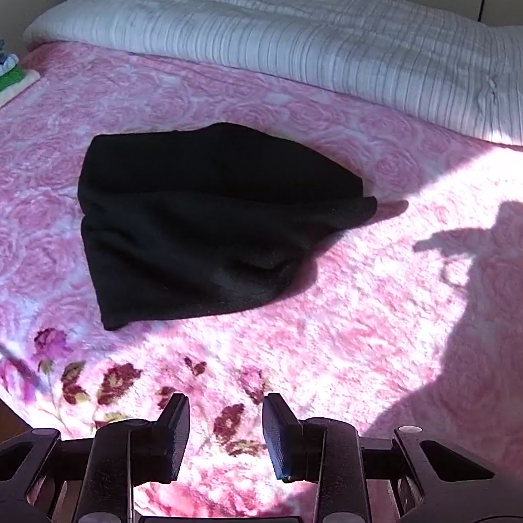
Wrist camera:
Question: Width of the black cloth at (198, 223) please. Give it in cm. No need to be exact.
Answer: 43 cm or so.

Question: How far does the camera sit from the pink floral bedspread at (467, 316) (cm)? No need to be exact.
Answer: Its depth is about 50 cm.

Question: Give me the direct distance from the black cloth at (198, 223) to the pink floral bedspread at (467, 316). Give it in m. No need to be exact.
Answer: That's roughly 0.40 m.

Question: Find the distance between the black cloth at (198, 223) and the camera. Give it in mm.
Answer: Depth: 580 mm.

